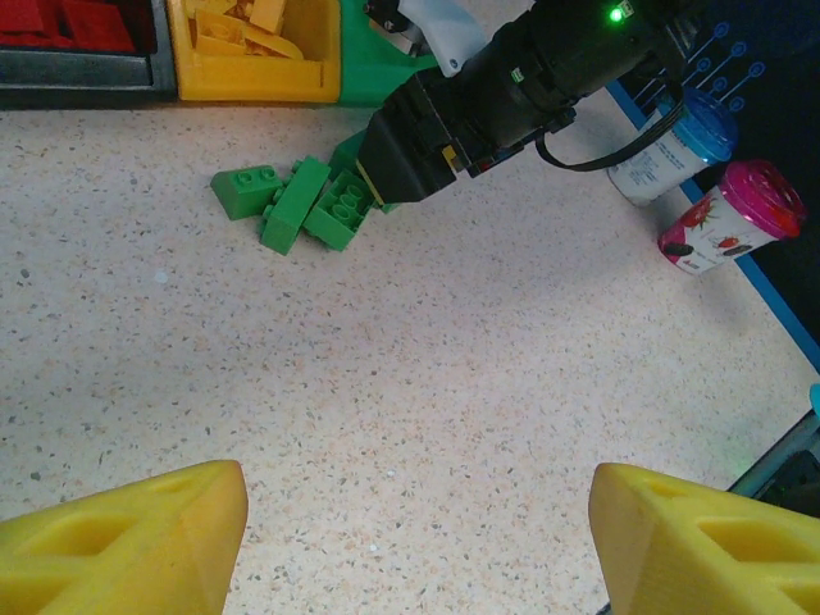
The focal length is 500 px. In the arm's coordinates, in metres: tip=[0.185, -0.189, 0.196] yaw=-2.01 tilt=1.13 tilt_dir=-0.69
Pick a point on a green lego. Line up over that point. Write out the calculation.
Green lego: pixel (244, 191)
Going straight down, the gripper lands at: (235, 576)
Gap right in the picture: about -0.043 m
Gap up in the picture: about 0.204 m
Picture right, in the arm's axes = (cos(yaw), sin(yaw)) = (cos(-2.01), sin(-2.01)) = (-0.425, -0.905)
Picture up, in the arm's axes = (-sin(yaw), cos(yaw)) = (0.905, -0.425)
Move = gap right * picture right + gap up * picture up = -0.043 * (-0.425, -0.905) + 0.204 * (0.905, -0.425) = (0.203, -0.048) m
Goal = tip + move = (0.185, -0.189) + (0.203, -0.048) = (0.388, -0.237) m
Length of the move = sqrt(0.203^2 + (-0.048)^2) = 0.209 m
Already lined up (within 0.02 m)? 0.209 >= 0.02, so no
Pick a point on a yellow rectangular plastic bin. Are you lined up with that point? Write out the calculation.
Yellow rectangular plastic bin: pixel (265, 77)
Going straight down, the gripper lands at: (235, 576)
Gap right in the picture: about -0.050 m (as if seen from straight overhead; perspective puts the point's pixel right of the landing spot)
Gap up in the picture: about 0.306 m
Picture right, in the arm's axes = (cos(yaw), sin(yaw)) = (cos(-2.01), sin(-2.01)) = (-0.425, -0.905)
Picture up, in the arm's axes = (-sin(yaw), cos(yaw)) = (0.905, -0.425)
Move = gap right * picture right + gap up * picture up = -0.050 * (-0.425, -0.905) + 0.306 * (0.905, -0.425) = (0.298, -0.085) m
Goal = tip + move = (0.185, -0.189) + (0.298, -0.085) = (0.483, -0.274) m
Length of the move = sqrt(0.298^2 + (-0.085)^2) = 0.310 m
Lined up (within 0.02 m)? 0.310 >= 0.02, so no
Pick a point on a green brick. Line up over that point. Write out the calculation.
Green brick: pixel (335, 221)
Going straight down, the gripper lands at: (235, 576)
Gap right in the picture: about 0.016 m
Gap up in the picture: about 0.202 m
Picture right, in the arm's axes = (cos(yaw), sin(yaw)) = (cos(-2.01), sin(-2.01)) = (-0.425, -0.905)
Picture up, in the arm's axes = (-sin(yaw), cos(yaw)) = (0.905, -0.425)
Move = gap right * picture right + gap up * picture up = 0.016 * (-0.425, -0.905) + 0.202 * (0.905, -0.425) = (0.176, -0.100) m
Goal = tip + move = (0.185, -0.189) + (0.176, -0.100) = (0.361, -0.289) m
Length of the move = sqrt(0.176^2 + (-0.100)^2) = 0.202 m
Already lined up (within 0.02 m)? 0.202 >= 0.02, so no
